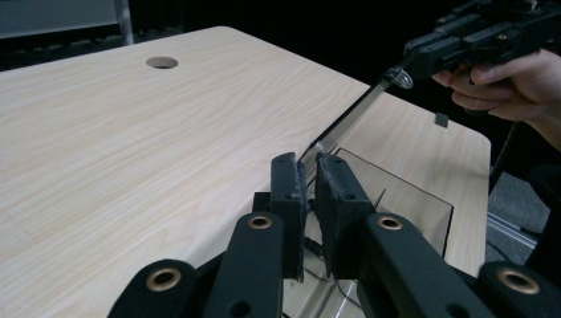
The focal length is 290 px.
Verify: the spot at (x=287, y=62) has smaller depth from the camera than the spot at (x=61, y=100).
(A) Yes
(B) No
B
I wonder if the spot at (x=312, y=288) is further away from the camera than the spot at (x=337, y=233).
(A) Yes
(B) No
A
How far off is the spot at (x=192, y=121) from whoever took this picture?
(A) 23.2 in
(B) 9.2 in
(C) 14.6 in
C
In this photo, does the spot at (x=243, y=72) lie less than 10 in from the point the shot was taken from?
(A) No
(B) Yes
A
